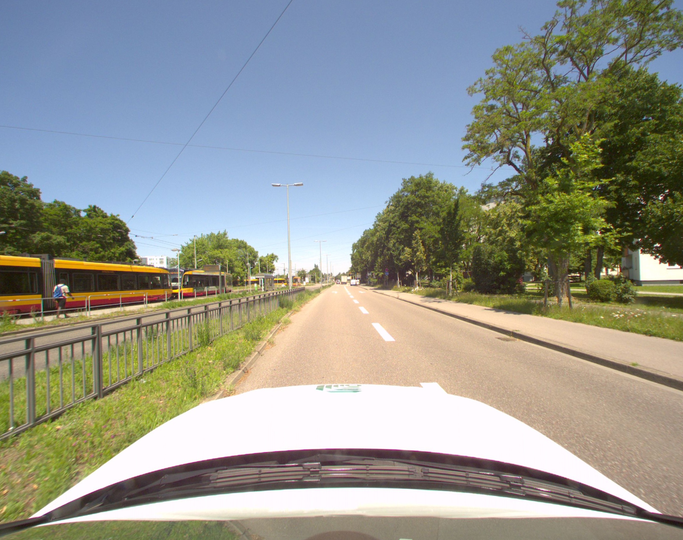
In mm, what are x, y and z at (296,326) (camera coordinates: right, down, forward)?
(-1528, 1881, 9297)

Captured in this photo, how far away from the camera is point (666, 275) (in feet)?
85.7

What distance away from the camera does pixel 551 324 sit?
26.8 ft

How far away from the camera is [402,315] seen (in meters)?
12.0

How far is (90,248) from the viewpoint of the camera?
41.8 m

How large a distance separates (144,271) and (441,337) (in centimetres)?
2666

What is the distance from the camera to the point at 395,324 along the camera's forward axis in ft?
31.2

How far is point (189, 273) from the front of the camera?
3211 cm

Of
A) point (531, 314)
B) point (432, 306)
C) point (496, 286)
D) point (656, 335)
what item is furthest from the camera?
point (496, 286)

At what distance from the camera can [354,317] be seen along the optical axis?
11.4 metres

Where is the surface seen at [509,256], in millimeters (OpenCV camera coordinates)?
(12776, -982, 21591)

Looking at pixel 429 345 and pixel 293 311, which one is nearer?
pixel 429 345

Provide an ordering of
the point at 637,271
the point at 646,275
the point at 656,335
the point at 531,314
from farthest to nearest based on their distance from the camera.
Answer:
the point at 637,271 → the point at 646,275 → the point at 531,314 → the point at 656,335

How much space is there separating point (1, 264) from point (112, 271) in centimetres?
705

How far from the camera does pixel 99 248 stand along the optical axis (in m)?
43.2

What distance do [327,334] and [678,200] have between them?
15926 millimetres

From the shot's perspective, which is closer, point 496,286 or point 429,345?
point 429,345

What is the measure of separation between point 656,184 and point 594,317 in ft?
45.8

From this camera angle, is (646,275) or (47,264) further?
(646,275)

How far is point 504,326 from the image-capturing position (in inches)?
323

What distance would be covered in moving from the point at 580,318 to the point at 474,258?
1501 cm

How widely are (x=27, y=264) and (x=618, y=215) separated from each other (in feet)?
114

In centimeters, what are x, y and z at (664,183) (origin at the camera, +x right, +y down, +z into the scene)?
(1559, -409, 1400)
